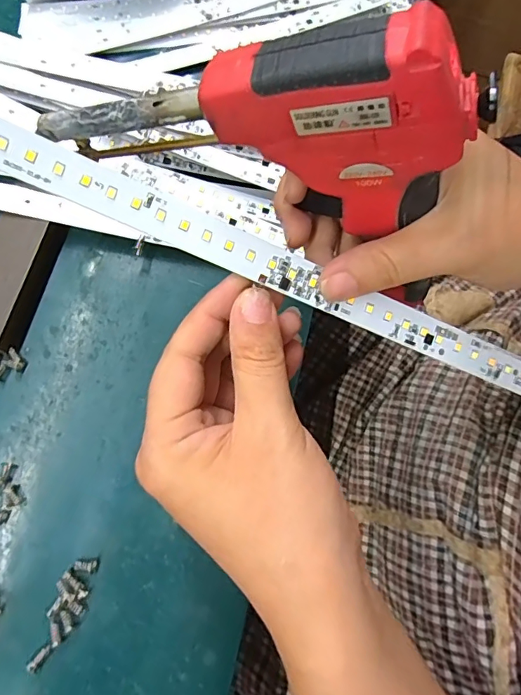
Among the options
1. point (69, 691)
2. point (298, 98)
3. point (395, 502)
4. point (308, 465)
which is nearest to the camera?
point (298, 98)

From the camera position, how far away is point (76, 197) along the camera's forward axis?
16.5 cm

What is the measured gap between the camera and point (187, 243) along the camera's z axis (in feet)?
0.599

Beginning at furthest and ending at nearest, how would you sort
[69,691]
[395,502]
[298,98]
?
[395,502] > [69,691] > [298,98]

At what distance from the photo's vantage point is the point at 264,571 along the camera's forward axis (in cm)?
17.4

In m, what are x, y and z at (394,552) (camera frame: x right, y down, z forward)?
(0.085, 0.127, 0.335)

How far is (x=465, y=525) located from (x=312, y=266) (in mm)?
182

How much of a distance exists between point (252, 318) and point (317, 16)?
0.963 ft

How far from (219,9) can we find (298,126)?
27.3cm

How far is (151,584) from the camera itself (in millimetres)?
263

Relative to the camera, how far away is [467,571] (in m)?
0.284

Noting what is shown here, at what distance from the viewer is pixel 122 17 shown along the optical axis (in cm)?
33.8

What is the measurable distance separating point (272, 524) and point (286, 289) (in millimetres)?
88

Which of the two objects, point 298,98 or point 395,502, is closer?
point 298,98

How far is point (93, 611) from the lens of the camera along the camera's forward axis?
0.842 feet

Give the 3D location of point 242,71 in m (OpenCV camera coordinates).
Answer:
(-0.006, -0.094, 0.146)

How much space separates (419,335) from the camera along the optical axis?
0.222 meters

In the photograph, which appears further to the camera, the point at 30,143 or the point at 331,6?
the point at 331,6

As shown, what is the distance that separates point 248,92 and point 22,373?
213mm

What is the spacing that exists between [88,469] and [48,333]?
0.083 metres

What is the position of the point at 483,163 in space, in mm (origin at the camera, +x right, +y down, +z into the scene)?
(88, -74, 182)

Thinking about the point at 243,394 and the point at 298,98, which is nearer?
the point at 298,98

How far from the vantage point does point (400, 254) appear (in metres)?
0.185
